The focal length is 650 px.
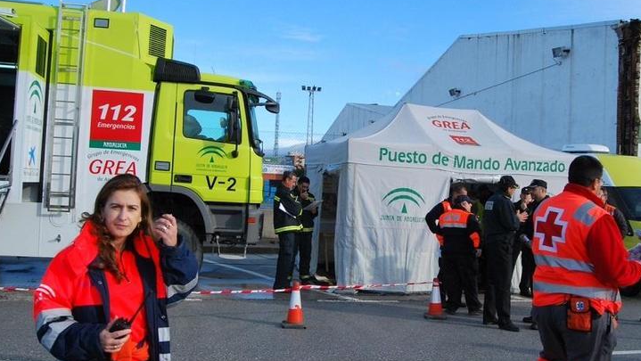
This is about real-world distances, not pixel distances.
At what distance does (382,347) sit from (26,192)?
525 cm

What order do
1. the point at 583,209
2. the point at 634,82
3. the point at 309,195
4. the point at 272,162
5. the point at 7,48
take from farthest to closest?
the point at 272,162 > the point at 634,82 > the point at 309,195 > the point at 7,48 > the point at 583,209

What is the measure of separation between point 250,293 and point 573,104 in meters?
16.6

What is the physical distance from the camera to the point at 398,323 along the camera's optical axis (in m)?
7.93

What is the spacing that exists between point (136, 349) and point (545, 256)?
2456 mm

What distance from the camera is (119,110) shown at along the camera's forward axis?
9.03 m

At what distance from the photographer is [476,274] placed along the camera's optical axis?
8.55 metres

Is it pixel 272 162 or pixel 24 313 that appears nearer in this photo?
pixel 24 313

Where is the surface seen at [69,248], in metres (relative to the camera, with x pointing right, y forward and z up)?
(-0.95, 2.52, -0.26)

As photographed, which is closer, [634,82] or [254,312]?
[254,312]

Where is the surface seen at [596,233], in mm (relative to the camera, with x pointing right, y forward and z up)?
(1525, 3547, -290)

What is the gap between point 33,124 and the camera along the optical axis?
28.3ft

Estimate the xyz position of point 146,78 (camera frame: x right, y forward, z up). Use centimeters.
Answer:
(-241, 915, 141)

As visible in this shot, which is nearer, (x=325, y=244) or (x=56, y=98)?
(x=56, y=98)

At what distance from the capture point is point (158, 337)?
8.33ft

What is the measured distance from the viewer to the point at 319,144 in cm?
1223

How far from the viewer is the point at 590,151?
1399 cm

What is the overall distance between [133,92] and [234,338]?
402 centimetres

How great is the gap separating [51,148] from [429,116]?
19.8 ft

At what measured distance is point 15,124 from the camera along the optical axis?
8.25m

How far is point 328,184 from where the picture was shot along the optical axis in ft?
42.0

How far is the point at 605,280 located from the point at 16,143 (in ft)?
23.6

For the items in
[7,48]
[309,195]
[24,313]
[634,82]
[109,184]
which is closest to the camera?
[109,184]
